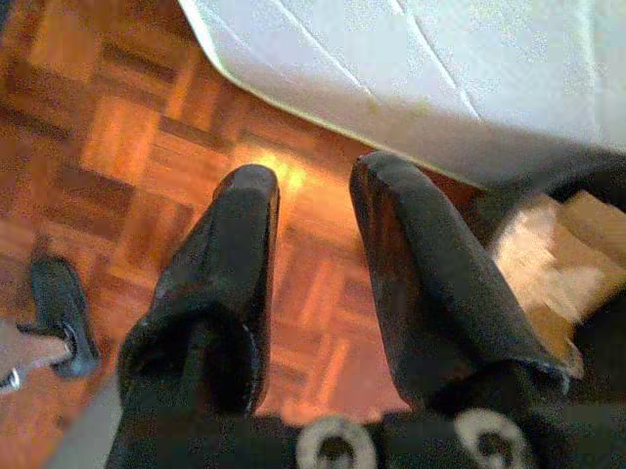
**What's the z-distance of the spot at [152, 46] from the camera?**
64.4cm

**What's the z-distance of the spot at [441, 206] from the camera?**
6.9cm

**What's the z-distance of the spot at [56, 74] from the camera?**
64.2cm

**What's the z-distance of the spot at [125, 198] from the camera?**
65.3cm

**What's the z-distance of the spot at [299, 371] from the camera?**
71.1cm

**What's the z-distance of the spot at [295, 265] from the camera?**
69.4cm

